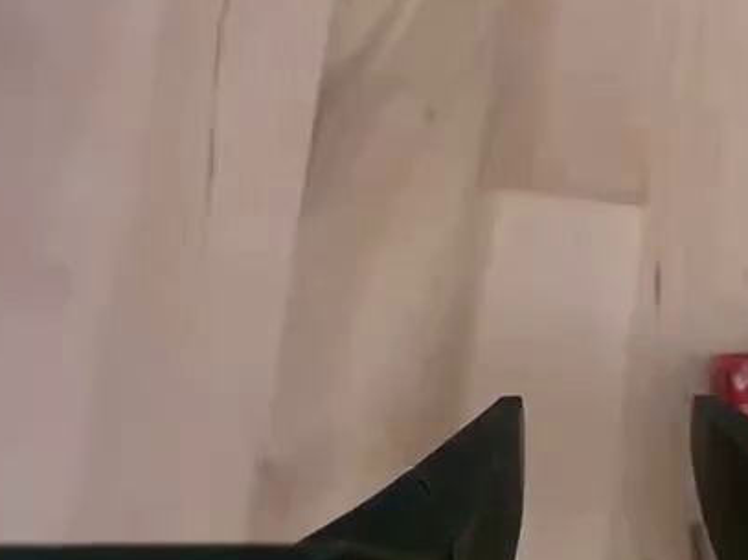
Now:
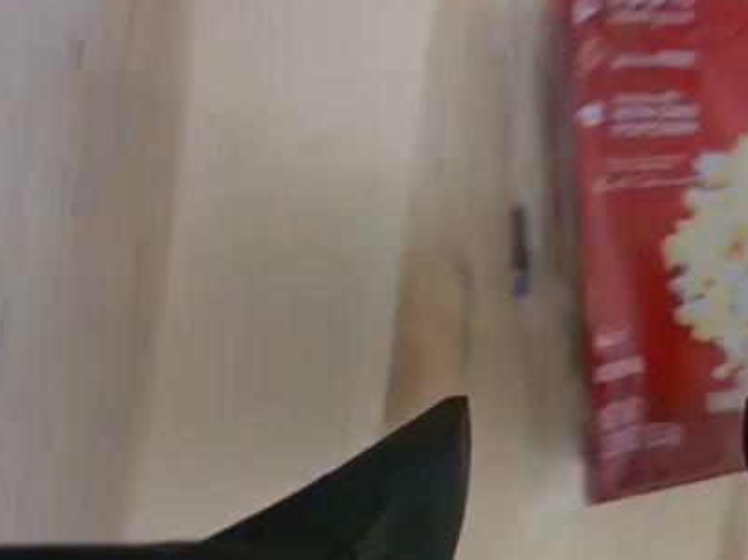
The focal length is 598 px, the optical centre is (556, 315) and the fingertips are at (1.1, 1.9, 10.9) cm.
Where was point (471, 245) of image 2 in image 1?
[655, 545]
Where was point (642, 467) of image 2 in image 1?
out of view
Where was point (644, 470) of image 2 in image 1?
out of view
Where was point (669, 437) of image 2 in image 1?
out of view
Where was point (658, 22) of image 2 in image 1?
out of view
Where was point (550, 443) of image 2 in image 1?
out of view
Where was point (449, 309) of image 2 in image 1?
out of view
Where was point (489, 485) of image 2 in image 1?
out of view
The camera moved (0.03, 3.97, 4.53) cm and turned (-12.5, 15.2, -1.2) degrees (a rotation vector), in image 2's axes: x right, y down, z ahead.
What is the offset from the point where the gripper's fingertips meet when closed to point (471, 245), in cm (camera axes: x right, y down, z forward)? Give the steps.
Same point in image 1: (655, 545)
Lens distortion: small
Corrected for the turn = (655, 545) rotated by (12.5, -15.2, 1.2) degrees = (490, 403)
Parallax in y = 403 - 245 = 158 px
Pixels from centre = 403 - 315 = 88 px
Depth = (focal length · move down - pixels from centre · move ahead) / parallax = (598 · 3.97 - 88 · 4.53) / 158 = (2374.06 - 398.64) / 158 = 1975.42 / 158 = 12.5 cm
Right of the camera = (x - centre x) · depth / focal length = (471 - 556) · 12.5 / 598 = -1.8 cm
Down from the camera = (y - centre y) · depth / focal length = (245 - 315) · 12.5 / 598 = -1.5 cm
From the fingertips = (right, down, depth) - fingertips = (-1.8, -1.5, 12.5) - (1.1, 1.9, 10.9) = (-2.9, -3.4, 1.6) cm
Between the fingers? no
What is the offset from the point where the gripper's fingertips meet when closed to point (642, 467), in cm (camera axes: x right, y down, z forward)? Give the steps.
Same point in image 1: out of view, so can't triangulate
Depth ≈ 12.2 cm
Right of the camera = (x - centre x) · depth / focal length = (642 - 556) · 12.2 / 598 = 1.8 cm
Down from the camera = (y - centre y) · depth / focal length = (467 - 315) · 12.2 / 598 = 3.1 cm
From the fingertips = (right, down, depth) - fingertips = (1.8, 3.1, 12.2) - (1.1, 1.9, 10.9) = (0.7, 1.2, 1.3) cm
Between the fingers? maybe
